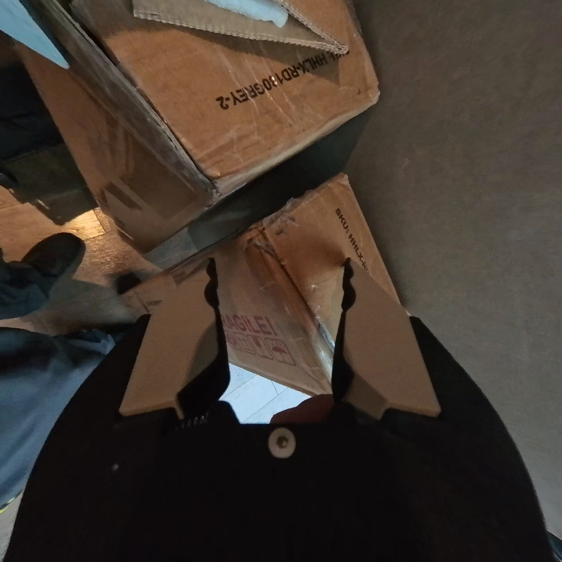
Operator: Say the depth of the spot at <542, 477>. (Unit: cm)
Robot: 17.8 cm
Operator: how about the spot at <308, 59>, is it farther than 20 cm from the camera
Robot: No
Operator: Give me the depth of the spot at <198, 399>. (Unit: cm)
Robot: 6.6 cm
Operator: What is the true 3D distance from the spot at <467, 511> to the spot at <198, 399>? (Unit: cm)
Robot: 6.1 cm
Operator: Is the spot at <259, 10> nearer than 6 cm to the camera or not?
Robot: No
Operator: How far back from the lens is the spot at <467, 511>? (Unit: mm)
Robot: 41 mm
